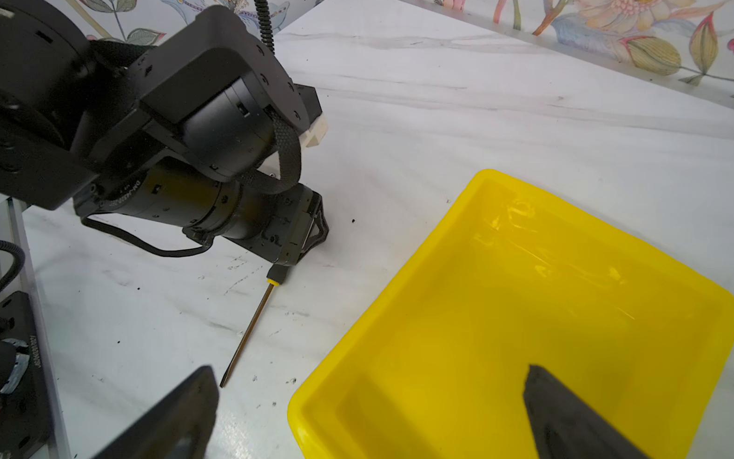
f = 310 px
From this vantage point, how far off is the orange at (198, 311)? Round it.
Not in the image.
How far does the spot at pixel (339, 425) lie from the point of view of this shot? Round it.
26 centimetres.
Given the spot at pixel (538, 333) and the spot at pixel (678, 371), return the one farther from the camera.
The spot at pixel (538, 333).
